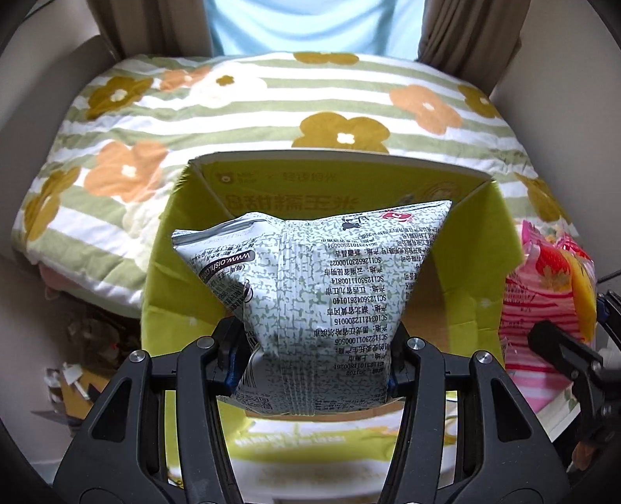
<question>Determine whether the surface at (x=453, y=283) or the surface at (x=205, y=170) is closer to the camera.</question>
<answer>The surface at (x=205, y=170)</answer>
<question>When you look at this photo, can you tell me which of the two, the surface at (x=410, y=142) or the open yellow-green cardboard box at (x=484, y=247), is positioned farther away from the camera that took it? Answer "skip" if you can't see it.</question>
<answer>The surface at (x=410, y=142)</answer>
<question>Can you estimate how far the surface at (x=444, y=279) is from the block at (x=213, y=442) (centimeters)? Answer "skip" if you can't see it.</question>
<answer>skip</answer>
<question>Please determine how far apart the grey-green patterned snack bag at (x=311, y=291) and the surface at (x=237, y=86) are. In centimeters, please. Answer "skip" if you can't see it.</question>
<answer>89.9 cm</answer>
